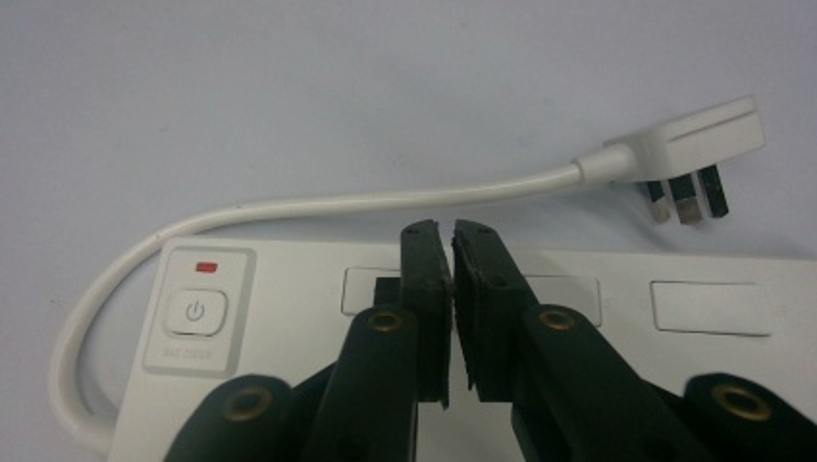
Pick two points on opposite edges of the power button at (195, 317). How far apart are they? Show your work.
Real size ≈ 1.3 cm
Edge pixels: (194, 333), (198, 289)
Size in the image = √((198 − 194)² + (333 − 289)²) = 44 px
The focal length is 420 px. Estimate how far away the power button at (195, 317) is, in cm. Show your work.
Depth = focal length × real size / size in the image = 420 × 1.3 / 44 = 12.4 cm
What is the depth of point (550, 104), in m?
0.169
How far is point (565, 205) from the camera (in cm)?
15.4
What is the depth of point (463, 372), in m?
0.101
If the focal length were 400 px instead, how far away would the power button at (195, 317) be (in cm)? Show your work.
Depth = focal length × real size / size in the image = 400 × 1.3 / 44 = 11.8 cm
